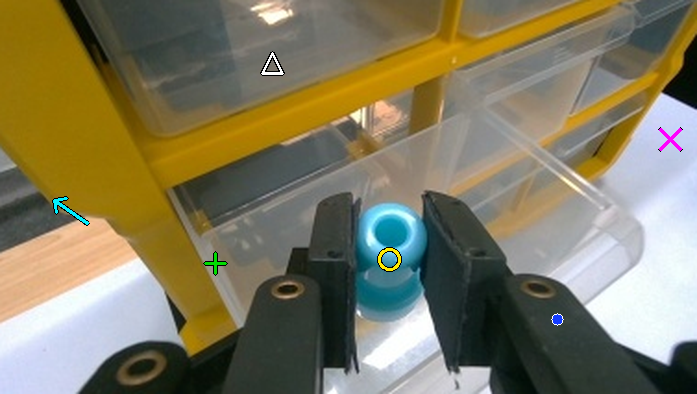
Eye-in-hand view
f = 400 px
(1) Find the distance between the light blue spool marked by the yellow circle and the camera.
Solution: 88 mm
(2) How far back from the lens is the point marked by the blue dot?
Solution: 62 mm
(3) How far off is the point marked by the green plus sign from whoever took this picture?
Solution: 120 mm
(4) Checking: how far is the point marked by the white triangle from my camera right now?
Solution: 124 mm
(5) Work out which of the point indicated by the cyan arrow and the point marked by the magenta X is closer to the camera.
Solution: the point indicated by the cyan arrow
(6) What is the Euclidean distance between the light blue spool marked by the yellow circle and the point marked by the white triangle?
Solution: 73 mm
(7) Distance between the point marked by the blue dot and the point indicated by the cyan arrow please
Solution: 114 mm
